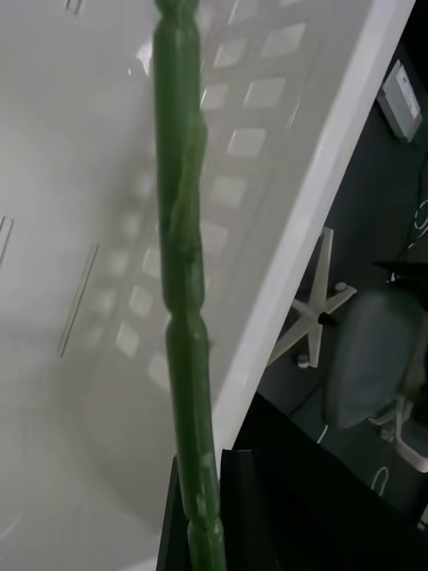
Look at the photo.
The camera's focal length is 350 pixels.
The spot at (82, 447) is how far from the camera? 19.8 centimetres
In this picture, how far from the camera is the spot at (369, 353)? 109.3 centimetres
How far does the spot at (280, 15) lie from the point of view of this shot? 17.1 centimetres
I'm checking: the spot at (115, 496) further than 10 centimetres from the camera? Yes
